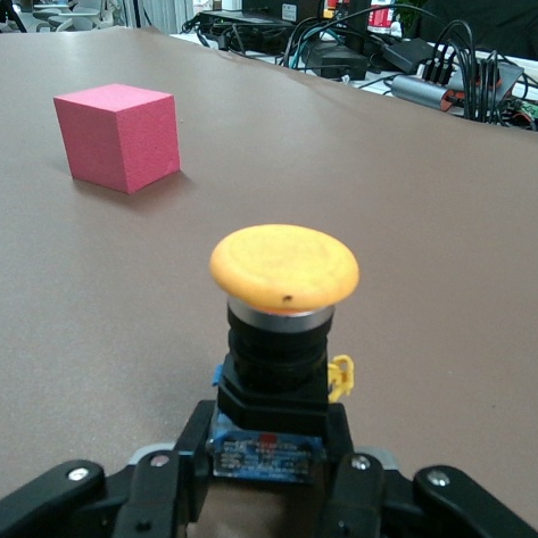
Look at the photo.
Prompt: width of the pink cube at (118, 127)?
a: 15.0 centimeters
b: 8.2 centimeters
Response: b

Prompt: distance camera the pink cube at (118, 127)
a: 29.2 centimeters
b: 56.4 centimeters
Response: a

